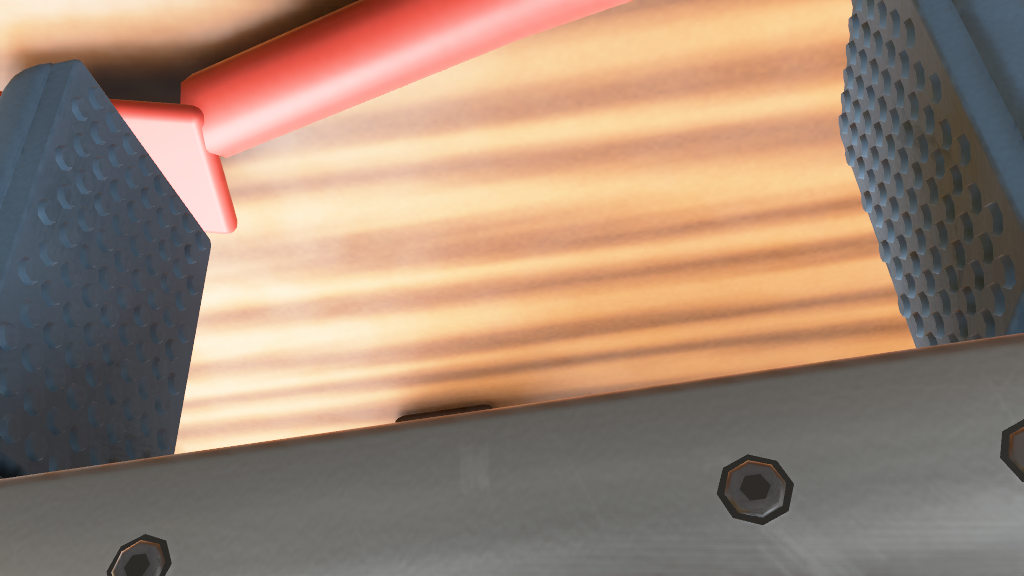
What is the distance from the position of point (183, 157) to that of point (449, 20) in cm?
6.4

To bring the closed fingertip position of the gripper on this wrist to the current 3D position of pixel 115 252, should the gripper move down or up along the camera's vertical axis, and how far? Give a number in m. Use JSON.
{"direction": "down", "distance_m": 0.021}

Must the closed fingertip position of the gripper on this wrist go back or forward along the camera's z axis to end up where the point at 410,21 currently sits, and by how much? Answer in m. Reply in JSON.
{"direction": "forward", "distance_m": 0.045}

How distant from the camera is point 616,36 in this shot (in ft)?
0.646

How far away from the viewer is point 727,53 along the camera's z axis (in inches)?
7.95

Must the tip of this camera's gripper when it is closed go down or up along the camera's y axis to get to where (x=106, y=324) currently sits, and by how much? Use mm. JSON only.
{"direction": "down", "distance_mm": 30}

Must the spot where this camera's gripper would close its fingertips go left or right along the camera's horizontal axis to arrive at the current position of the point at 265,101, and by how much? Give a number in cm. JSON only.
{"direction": "left", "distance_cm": 4.4}

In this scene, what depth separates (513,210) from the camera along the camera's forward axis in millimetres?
239

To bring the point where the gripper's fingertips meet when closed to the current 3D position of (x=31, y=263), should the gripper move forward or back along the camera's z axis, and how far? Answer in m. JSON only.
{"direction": "back", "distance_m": 0.026}

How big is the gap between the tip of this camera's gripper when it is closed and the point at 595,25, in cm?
7.4

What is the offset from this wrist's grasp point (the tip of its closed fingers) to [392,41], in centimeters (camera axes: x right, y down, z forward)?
(-1.8, -1.9, 4.6)

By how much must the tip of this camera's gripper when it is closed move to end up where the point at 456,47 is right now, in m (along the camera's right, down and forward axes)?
(-0.006, -0.018, 0.046)

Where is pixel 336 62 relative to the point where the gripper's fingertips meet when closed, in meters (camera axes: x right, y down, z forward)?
(-0.029, -0.016, 0.050)

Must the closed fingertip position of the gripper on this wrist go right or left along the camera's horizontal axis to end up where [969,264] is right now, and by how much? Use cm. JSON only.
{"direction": "right", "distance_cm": 4.7}

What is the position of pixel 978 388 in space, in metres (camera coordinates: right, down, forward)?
(0.031, 0.007, 0.064)

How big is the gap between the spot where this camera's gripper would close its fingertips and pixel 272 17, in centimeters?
8.0

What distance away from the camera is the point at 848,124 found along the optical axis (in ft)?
0.429

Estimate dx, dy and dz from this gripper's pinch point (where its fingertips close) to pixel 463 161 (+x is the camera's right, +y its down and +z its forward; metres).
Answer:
(-0.008, -0.004, 0.095)
